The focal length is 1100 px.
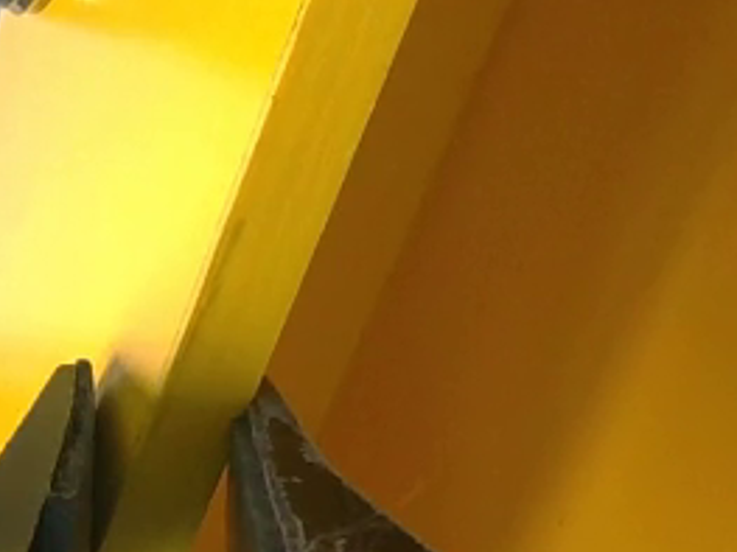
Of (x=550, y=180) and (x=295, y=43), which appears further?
(x=550, y=180)

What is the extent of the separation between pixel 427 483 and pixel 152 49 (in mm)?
217

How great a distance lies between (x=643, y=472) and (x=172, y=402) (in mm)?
193

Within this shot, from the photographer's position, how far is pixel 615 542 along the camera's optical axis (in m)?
0.292

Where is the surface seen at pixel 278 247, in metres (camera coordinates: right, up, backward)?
(-0.010, 0.003, -0.117)

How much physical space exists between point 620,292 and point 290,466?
0.702 ft

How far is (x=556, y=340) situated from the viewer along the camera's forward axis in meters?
0.321

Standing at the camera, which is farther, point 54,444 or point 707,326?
point 707,326

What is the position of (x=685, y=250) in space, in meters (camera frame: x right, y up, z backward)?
(0.077, 0.006, -0.289)

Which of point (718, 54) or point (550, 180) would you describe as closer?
point (718, 54)

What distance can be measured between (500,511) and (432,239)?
9.2 centimetres

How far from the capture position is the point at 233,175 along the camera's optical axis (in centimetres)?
11.5

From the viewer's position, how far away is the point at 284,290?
119 mm

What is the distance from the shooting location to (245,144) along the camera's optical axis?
4.47 inches

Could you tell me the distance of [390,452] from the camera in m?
0.358

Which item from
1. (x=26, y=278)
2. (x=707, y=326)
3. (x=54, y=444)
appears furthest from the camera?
(x=707, y=326)

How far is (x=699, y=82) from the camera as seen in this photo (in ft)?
0.967

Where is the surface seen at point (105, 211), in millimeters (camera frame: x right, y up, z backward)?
(-39, 10, -160)

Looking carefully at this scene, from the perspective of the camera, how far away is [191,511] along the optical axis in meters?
0.127

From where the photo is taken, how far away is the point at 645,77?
12.23 inches

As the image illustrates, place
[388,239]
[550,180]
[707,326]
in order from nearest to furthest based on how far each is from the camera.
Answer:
[707,326], [550,180], [388,239]

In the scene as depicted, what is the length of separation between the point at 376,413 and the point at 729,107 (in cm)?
14.7

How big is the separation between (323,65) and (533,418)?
0.225 m
